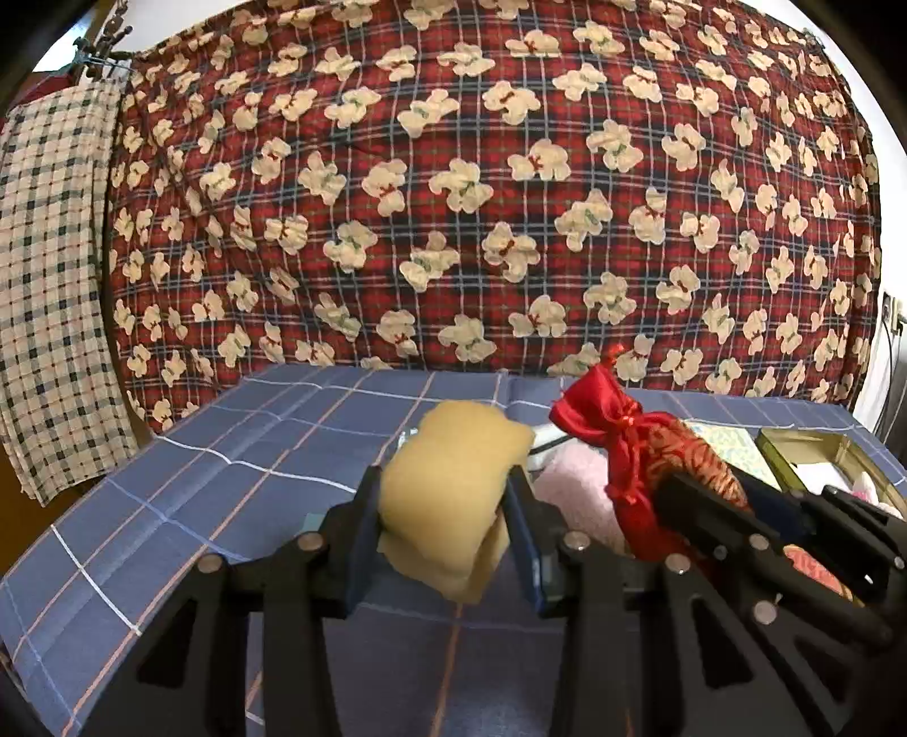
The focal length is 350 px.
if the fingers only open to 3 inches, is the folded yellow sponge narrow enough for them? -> yes
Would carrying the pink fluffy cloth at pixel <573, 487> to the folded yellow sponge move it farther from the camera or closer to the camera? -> closer
